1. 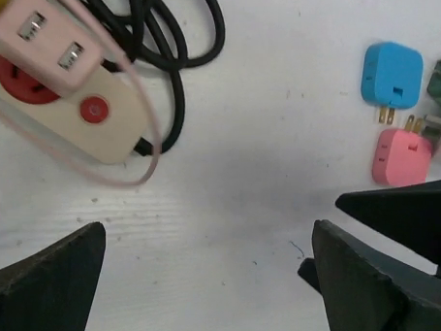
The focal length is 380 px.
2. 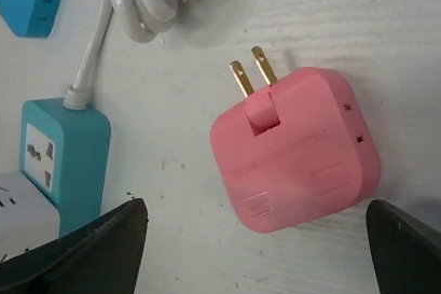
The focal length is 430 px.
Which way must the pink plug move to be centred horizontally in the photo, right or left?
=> left
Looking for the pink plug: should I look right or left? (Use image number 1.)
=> left
